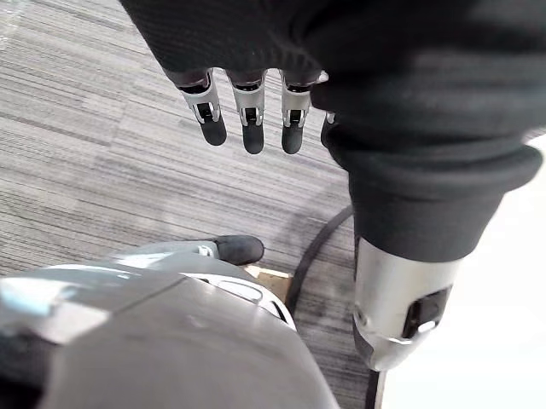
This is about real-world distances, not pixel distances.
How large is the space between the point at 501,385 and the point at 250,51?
1.087ft

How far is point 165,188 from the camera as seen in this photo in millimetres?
555

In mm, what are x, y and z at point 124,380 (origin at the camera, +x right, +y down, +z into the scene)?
(-54, 59, 90)

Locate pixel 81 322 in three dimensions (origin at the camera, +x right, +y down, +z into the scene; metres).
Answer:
(-0.077, 0.043, 0.100)

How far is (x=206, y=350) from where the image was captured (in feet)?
0.351

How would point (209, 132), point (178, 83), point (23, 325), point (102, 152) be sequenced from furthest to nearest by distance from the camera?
point (102, 152) > point (209, 132) > point (178, 83) > point (23, 325)

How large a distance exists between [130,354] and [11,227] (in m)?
0.614

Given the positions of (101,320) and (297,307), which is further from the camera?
(297,307)

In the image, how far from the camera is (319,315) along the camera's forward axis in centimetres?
56.8

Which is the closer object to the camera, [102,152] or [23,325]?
[23,325]

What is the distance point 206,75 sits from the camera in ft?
0.450

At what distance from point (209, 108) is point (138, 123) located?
495 mm

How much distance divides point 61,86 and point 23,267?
379mm

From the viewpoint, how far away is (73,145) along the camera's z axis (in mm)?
538

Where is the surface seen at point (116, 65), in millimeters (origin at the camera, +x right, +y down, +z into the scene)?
(-362, -324, 573)

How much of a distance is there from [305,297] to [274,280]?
0.081m

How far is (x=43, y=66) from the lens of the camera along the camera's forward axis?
0.546 metres

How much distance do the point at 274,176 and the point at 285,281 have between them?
0.782 feet

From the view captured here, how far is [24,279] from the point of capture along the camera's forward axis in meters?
0.119

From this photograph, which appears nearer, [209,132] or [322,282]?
[209,132]

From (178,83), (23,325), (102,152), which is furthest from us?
(102,152)

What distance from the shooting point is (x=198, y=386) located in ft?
0.306

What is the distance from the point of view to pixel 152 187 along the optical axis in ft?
1.811
